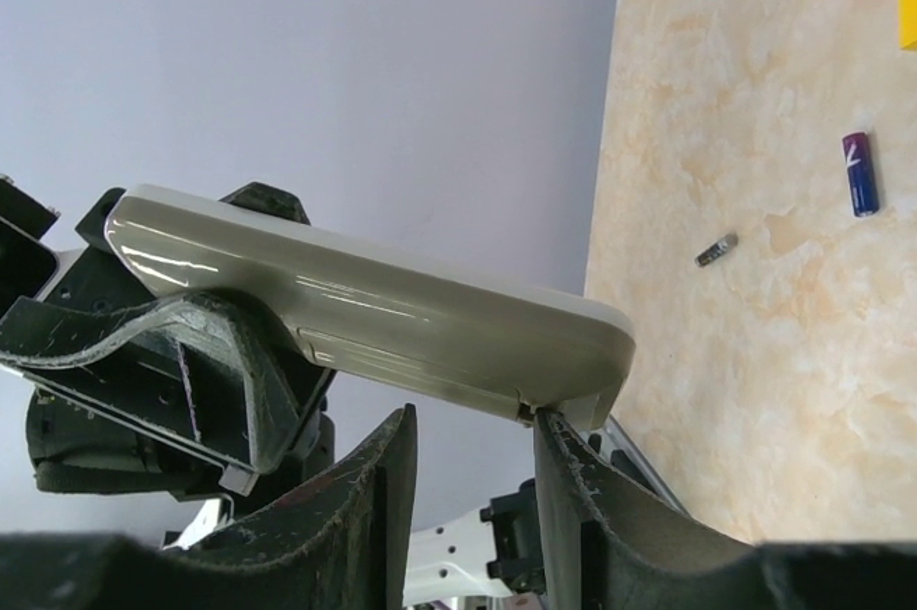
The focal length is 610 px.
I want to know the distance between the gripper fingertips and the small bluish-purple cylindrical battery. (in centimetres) Around 27.9 centimeters to the small bluish-purple cylindrical battery.
